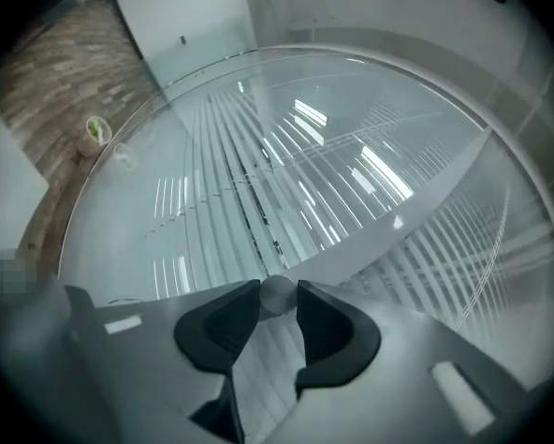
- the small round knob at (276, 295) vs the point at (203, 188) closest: The small round knob at (276, 295).
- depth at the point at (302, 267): 124 mm.
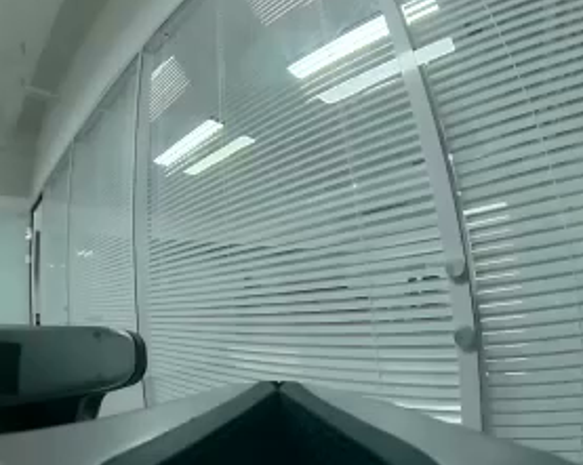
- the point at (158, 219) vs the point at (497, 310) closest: The point at (497, 310).
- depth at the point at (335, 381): 572 mm.
